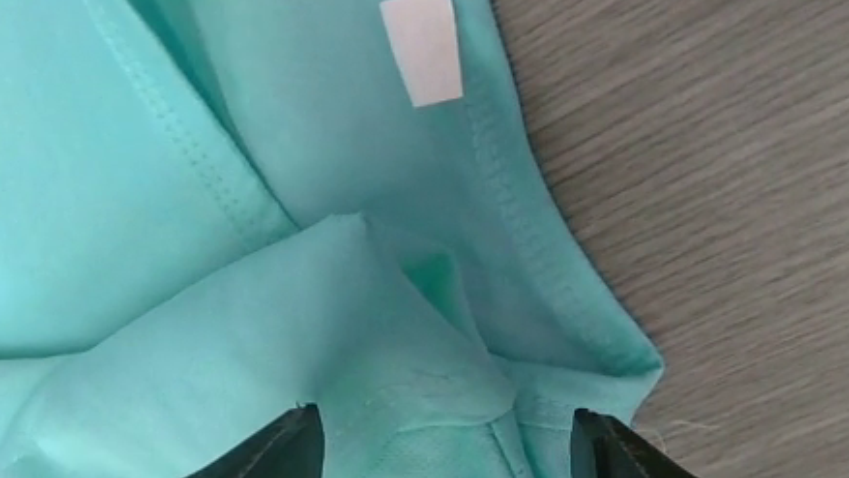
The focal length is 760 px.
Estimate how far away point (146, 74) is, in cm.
18.0
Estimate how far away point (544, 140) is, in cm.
18.0
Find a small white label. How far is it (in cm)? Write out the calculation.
Location: (422, 28)
Edge pixels: (395, 54), (456, 36)
Size in the image = √((456 - 395)² + (54 - 36)²) = 64 px
True size ≈ 1.5 cm
Depth = focal length · true size / size in the image = 760 · 1.5 / 64 = 17.8 cm
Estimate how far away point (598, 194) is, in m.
0.181
